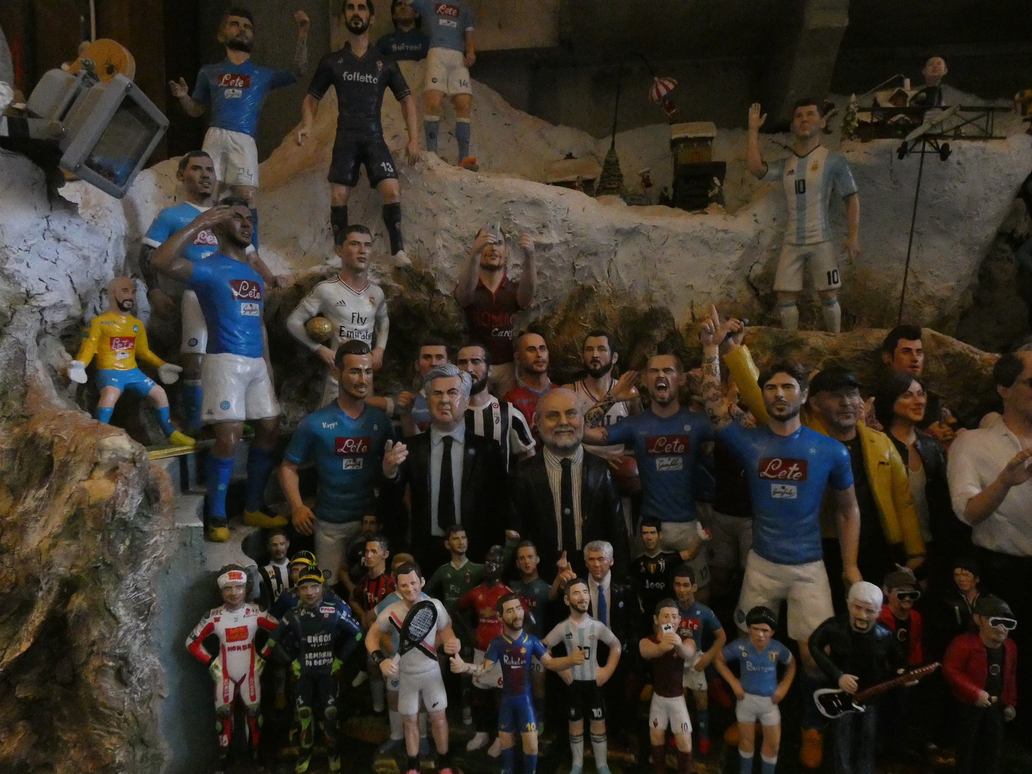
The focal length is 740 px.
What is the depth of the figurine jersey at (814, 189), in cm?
106.0
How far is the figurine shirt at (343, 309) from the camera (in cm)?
100.0
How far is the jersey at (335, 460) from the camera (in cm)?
83.0
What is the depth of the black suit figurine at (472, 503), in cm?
75.5
